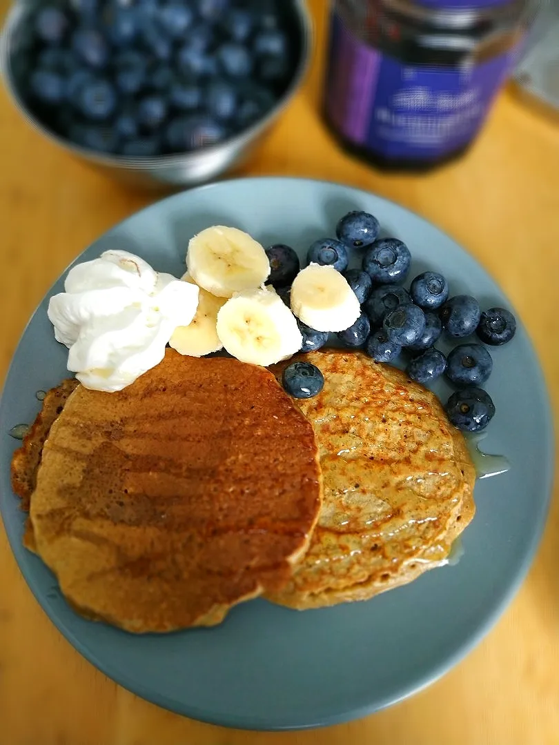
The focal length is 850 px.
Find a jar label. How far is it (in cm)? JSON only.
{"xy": [407, 98], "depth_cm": 35.4}
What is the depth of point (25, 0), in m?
0.385
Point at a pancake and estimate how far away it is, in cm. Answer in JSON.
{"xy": [172, 492], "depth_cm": 30.2}
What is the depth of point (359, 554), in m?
0.301
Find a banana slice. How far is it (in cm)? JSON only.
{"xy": [259, 328], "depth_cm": 31.3}
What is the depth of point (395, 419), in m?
0.321
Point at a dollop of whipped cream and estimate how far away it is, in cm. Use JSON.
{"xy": [118, 318], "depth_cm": 31.0}
